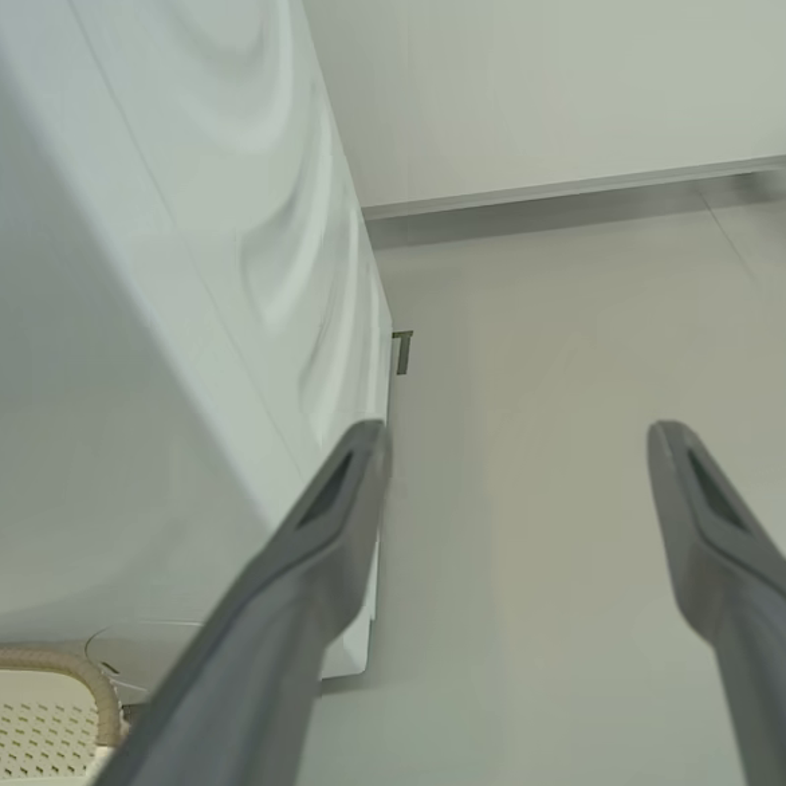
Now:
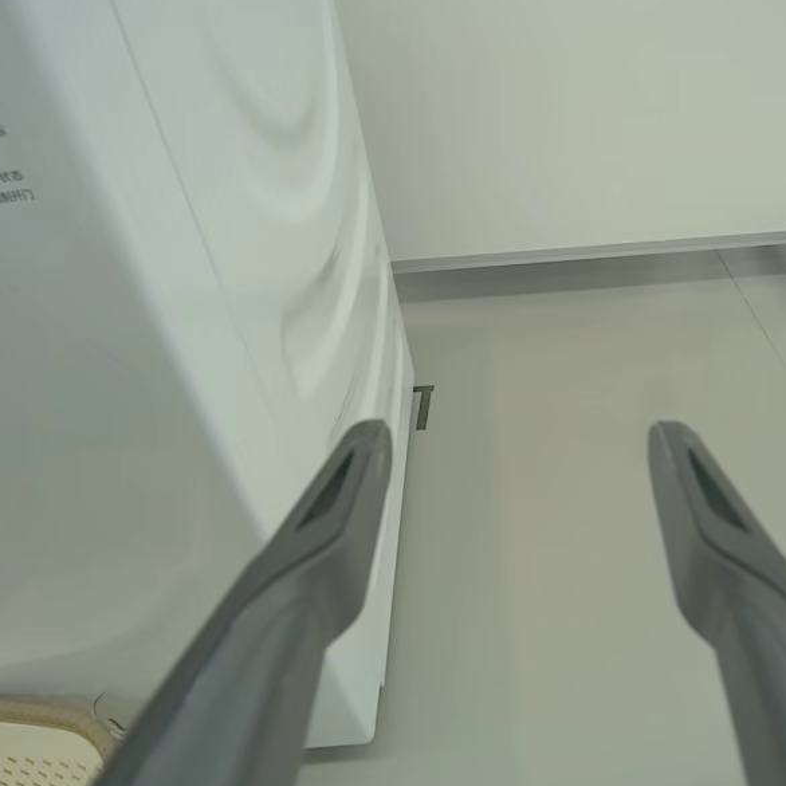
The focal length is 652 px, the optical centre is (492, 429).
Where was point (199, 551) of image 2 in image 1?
[170, 487]
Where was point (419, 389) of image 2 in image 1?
[397, 335]
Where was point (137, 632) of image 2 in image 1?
[118, 574]
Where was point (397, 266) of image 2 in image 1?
[368, 211]
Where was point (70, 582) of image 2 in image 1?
[45, 526]
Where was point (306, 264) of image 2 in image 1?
[264, 199]
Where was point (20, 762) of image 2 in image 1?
[16, 710]
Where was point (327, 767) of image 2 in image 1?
[322, 702]
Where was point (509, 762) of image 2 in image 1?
[498, 687]
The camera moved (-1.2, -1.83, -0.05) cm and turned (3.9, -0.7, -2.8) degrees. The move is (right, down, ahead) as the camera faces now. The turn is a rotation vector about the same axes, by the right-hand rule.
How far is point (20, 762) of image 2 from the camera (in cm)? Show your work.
Same point in image 1: (16, 710)
Lens distortion: too large to triangulate
Estimated depth ≈ 40.6 cm
